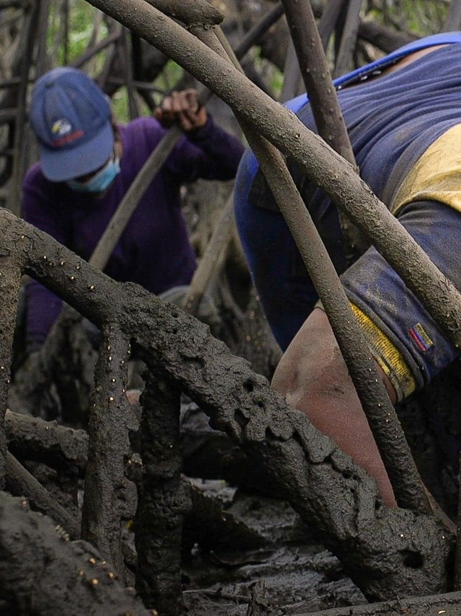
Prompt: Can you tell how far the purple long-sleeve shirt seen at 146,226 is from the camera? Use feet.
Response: Around 10.6 feet.

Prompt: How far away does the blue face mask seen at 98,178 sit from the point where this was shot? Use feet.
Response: Around 10.3 feet.

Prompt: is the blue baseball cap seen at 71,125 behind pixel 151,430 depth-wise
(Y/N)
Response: Y.

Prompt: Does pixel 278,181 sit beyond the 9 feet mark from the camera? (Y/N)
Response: N.

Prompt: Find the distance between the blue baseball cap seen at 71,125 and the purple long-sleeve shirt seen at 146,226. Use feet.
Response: Around 0.9 feet.

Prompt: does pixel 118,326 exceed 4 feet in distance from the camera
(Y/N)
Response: Y.

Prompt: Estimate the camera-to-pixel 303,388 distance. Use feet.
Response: Around 6.0 feet.

